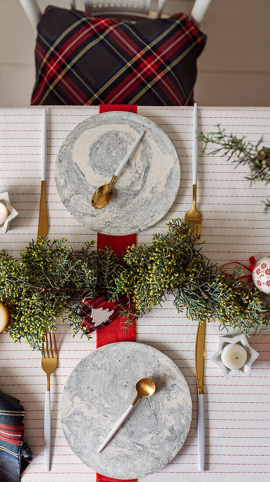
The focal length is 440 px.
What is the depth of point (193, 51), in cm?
84.0
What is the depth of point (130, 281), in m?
0.68
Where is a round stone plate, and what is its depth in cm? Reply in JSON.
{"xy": [131, 183], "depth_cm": 72.2}
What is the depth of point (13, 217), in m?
0.72
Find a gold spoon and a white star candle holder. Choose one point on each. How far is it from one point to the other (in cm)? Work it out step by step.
Gold spoon: at (107, 189), depth: about 71.4 cm
White star candle holder: at (247, 347), depth: about 70.0 cm
Gap across the image: about 33.5 cm
Depth gap = 71.4 - 70.0 = 1.4 cm
Straight-line distance = sqrt(gap across the image^2 + depth gap^2) = sqrt(33.5^2 + 1.4^2) = 33.5 cm
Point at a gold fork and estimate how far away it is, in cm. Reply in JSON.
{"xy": [193, 210], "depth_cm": 73.6}
